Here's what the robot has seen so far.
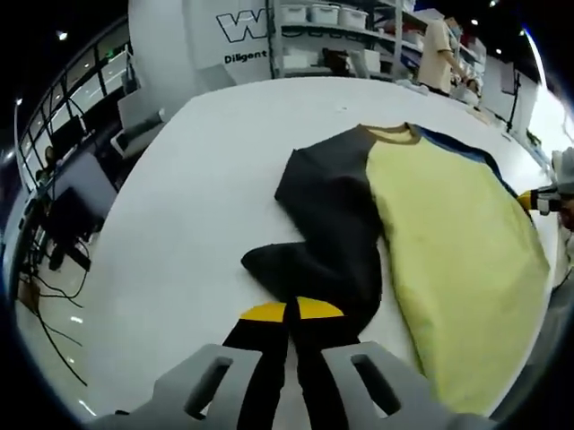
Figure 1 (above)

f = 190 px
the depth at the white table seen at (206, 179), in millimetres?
229mm.
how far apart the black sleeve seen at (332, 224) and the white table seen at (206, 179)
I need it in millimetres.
173mm.
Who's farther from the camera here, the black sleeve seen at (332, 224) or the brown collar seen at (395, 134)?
The brown collar.
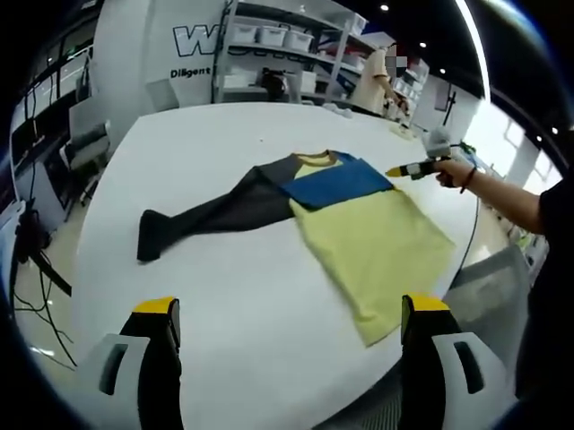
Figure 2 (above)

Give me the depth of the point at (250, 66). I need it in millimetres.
2004mm.
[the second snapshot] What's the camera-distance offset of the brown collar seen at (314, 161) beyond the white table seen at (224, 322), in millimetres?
298mm.
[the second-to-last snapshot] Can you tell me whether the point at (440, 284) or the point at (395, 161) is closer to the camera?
The point at (440, 284).
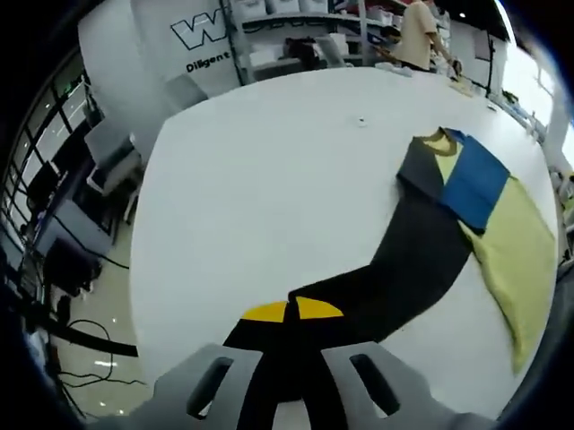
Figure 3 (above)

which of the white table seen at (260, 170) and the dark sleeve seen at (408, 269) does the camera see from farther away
The white table.
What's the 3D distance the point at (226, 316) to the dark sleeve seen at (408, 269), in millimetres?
181mm.
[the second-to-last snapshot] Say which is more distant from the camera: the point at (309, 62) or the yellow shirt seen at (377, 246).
The point at (309, 62).
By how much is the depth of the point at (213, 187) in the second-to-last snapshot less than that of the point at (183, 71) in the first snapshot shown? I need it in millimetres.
1059mm.
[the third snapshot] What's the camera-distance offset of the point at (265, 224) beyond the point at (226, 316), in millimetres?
59mm.
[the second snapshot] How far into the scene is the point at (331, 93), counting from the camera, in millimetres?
2270mm.
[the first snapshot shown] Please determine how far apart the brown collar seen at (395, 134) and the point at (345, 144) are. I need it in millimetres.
129mm.
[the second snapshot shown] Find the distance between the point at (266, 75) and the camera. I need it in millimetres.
1884mm.
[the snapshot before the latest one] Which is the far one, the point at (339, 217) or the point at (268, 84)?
The point at (268, 84).
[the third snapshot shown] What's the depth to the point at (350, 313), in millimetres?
138mm.
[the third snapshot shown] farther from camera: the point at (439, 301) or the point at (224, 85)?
The point at (224, 85).
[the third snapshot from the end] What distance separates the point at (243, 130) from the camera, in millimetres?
321mm.
